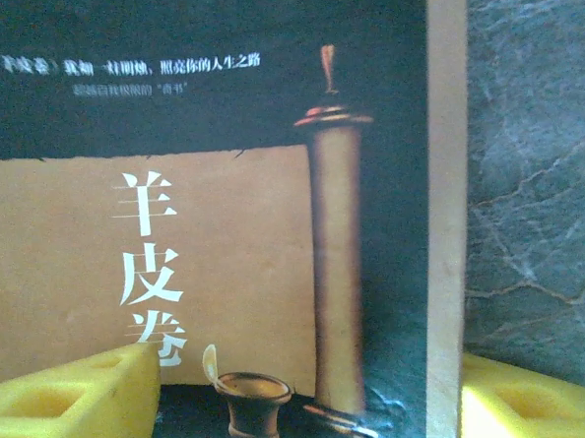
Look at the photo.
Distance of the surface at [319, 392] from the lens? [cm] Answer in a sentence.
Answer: From where the picture was taken, the surface at [319, 392] is about 8.3 cm away.
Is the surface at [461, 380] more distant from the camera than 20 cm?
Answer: no
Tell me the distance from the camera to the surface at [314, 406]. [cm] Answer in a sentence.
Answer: From the viewpoint of this photo, the surface at [314, 406] is 8.4 cm away.
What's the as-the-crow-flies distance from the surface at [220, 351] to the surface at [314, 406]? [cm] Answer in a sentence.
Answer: The surface at [314, 406] lies at a distance from the surface at [220, 351] of about 2.4 cm.
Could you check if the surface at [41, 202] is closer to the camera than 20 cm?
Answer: yes
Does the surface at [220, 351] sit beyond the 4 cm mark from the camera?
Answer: yes
